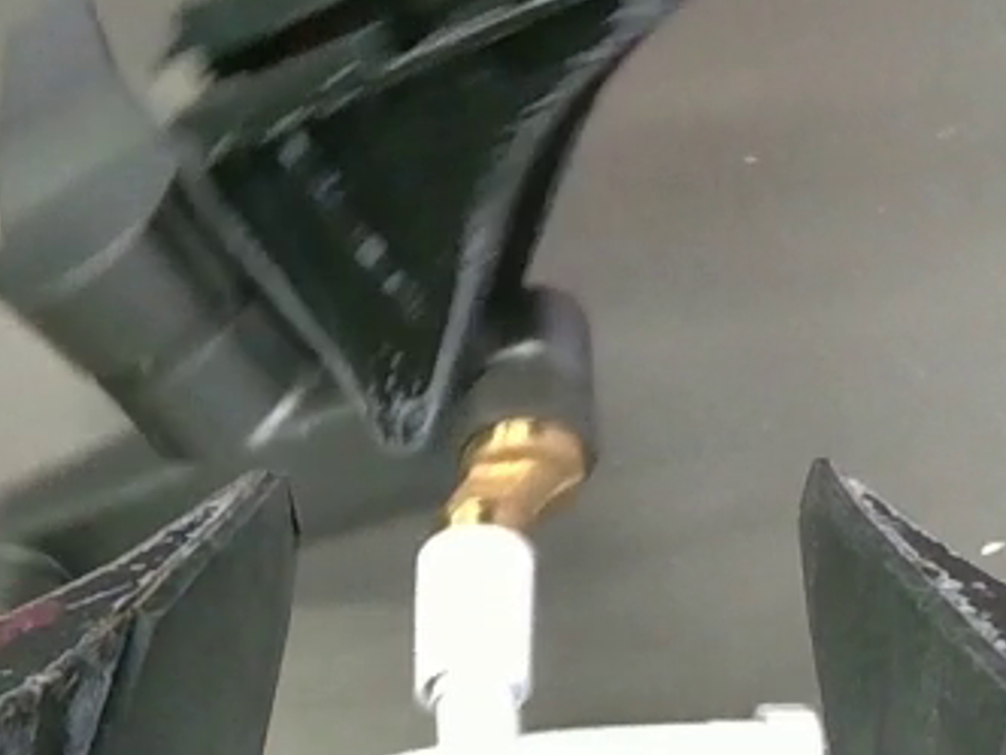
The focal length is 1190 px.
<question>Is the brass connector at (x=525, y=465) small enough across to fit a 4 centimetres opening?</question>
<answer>yes</answer>
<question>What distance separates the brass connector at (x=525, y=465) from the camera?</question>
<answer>23.6 centimetres</answer>
